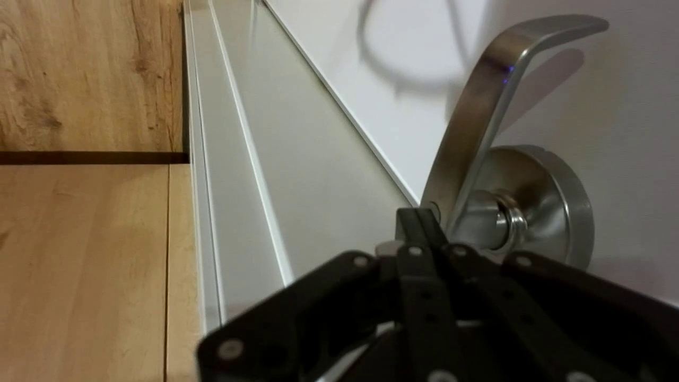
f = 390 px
Query: how far away is the spot at pixel 33,330 from the spot at pixel 565,149
I need it in m.
Result: 0.785 meters
Query: How far off is the spot at pixel 428,157 from the spot at pixel 522,70? I need it in m.
Result: 0.156 meters
Query: Compared with the spot at pixel 149,190, is the spot at pixel 565,149 farther from the camera? Answer yes or no.
Result: No
Query: Quick one: depth of the spot at pixel 619,206? I need it in m.
Result: 0.177 meters
Query: Which one is deeper in the image, the spot at pixel 89,153 or the spot at pixel 428,157?
Result: The spot at pixel 89,153
Query: Estimate the true distance between the spot at pixel 149,190 and the spot at pixel 89,153. I need it in m.
Result: 0.270 meters
Query: Work out how far the spot at pixel 522,70 is from the camera's viewpoint. I need it in m.
Result: 0.157 meters
